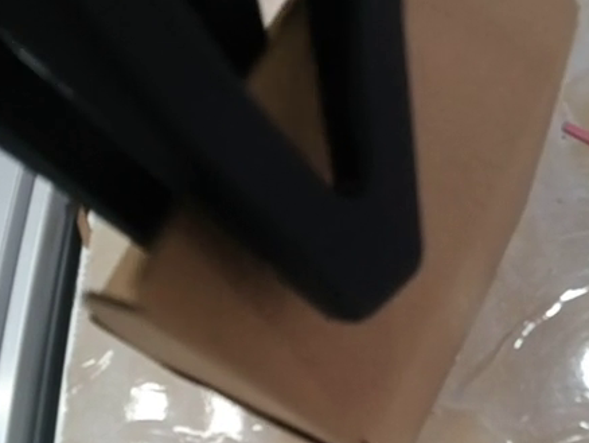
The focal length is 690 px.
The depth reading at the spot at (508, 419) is 20.6 centimeters.
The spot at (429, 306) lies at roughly 13.0 centimeters from the camera.
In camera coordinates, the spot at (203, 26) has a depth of 10.6 centimeters.
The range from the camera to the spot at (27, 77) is 8.9 centimeters.
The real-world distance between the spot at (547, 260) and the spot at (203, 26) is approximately 16.1 centimeters.
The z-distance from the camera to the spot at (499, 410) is 20.8 centimeters.
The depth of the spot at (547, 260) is 22.3 centimeters.
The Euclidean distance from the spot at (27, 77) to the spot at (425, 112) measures 7.1 centimeters.
